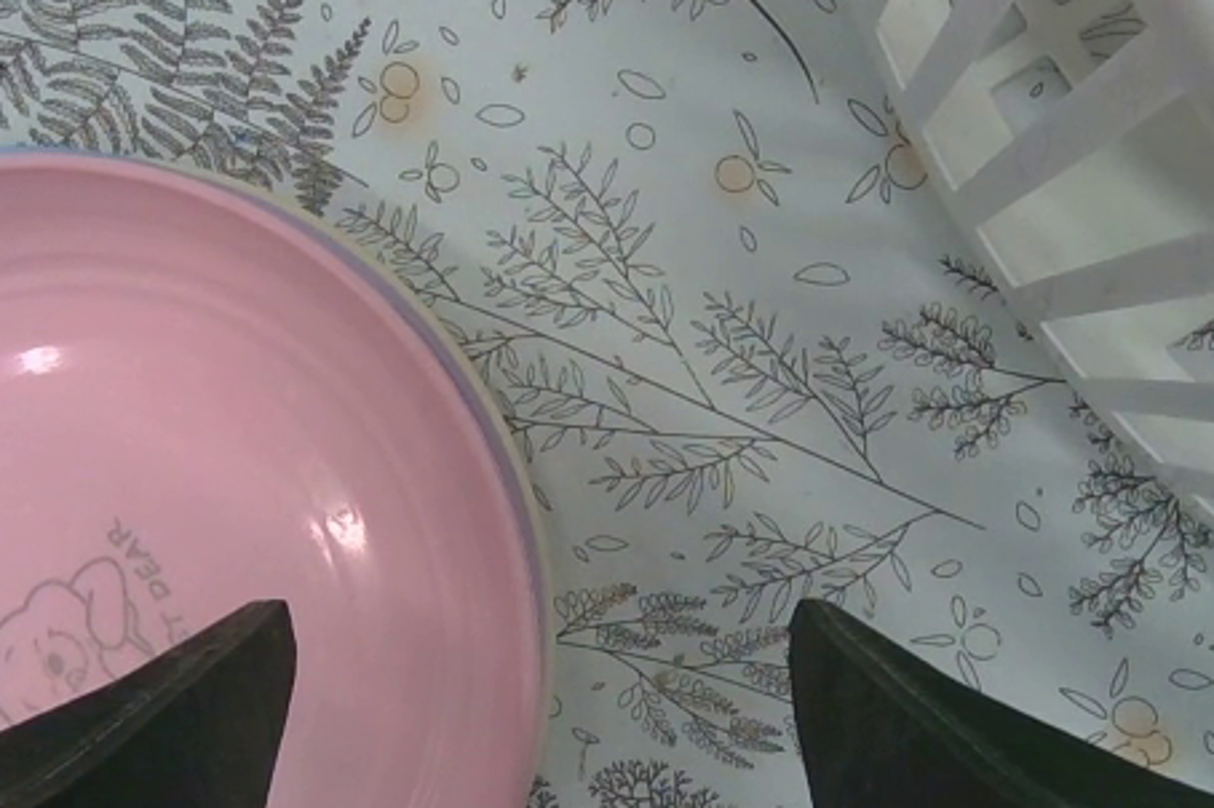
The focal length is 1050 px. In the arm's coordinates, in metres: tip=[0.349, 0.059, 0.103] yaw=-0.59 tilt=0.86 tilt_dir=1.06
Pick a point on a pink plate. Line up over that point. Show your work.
Pink plate: at (38, 410)
Where the gripper would land: (579, 568)
Error right in the picture: about -0.112 m
Error up in the picture: about 0.034 m
Picture right, in the arm's axes = (cos(yaw), sin(yaw)) = (cos(-0.59), sin(-0.59)) = (0.831, -0.556)
Picture up, in the arm's axes = (-sin(yaw), cos(yaw)) = (0.556, 0.831)
Move = error right * picture right + error up * picture up = -0.112 * (0.831, -0.556) + 0.034 * (0.556, 0.831) = (-0.074, 0.091) m
New position = tip + move = (0.349, 0.059) + (-0.074, 0.091) = (0.275, 0.150) m
Distance to move = sqrt((-0.074)^2 + 0.091^2) = 0.117 m
Already lined up (within 0.02 m)? 0.117 >= 0.02, so no
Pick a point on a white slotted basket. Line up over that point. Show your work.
White slotted basket: at (1137, 103)
Where the gripper would land: (579, 568)
Error right in the picture: about 0.068 m
Error up in the picture: about 0.062 m
Picture right, in the arm's axes = (cos(yaw), sin(yaw)) = (cos(-0.59), sin(-0.59)) = (0.831, -0.556)
Picture up, in the arm's axes = (-sin(yaw), cos(yaw)) = (0.556, 0.831)
Move = error right * picture right + error up * picture up = 0.068 * (0.831, -0.556) + 0.062 * (0.556, 0.831) = (0.091, 0.014) m
New position = tip + move = (0.349, 0.059) + (0.091, 0.014) = (0.440, 0.073) m
Distance to move = sqrt(0.091^2 + 0.014^2) = 0.092 m
Already lined up (within 0.02 m)? 0.092 >= 0.02, so no
